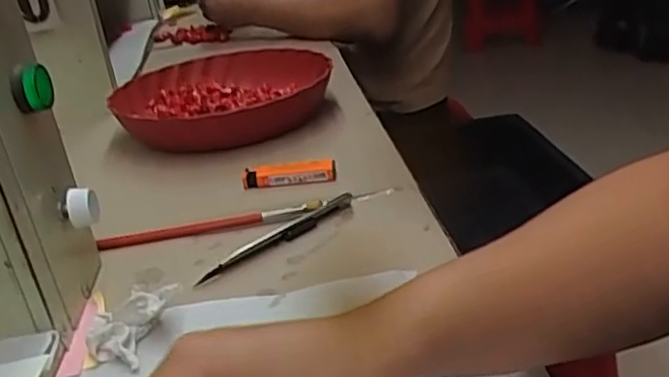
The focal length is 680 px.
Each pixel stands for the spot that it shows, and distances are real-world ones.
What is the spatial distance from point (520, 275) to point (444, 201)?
2.796 ft

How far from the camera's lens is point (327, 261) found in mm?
467

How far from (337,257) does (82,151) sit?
0.452 m

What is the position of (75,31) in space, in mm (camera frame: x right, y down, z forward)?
(-309, -188, 810)

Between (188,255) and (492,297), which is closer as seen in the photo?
(492,297)

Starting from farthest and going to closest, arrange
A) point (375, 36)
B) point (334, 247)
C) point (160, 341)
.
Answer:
point (375, 36), point (334, 247), point (160, 341)

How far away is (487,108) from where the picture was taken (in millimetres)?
2408

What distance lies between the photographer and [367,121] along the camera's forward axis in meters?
0.720

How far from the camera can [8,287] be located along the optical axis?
38.3cm

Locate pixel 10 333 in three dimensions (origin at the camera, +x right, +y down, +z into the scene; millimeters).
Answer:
(-188, 85, 394)

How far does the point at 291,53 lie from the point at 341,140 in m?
0.177

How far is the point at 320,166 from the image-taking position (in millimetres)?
583

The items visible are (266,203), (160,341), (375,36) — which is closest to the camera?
(160,341)

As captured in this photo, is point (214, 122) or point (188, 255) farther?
point (214, 122)

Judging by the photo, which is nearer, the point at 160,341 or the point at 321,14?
the point at 160,341

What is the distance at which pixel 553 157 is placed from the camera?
3.873 feet

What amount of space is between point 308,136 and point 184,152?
0.423 feet

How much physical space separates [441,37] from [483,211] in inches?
12.03

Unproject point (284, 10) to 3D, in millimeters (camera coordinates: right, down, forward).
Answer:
(-81, -289, 1099)

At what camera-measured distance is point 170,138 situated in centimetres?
67.6

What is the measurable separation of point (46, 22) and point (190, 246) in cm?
45.8

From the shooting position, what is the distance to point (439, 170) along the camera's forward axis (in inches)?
43.70

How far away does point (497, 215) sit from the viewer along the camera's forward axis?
1189 mm
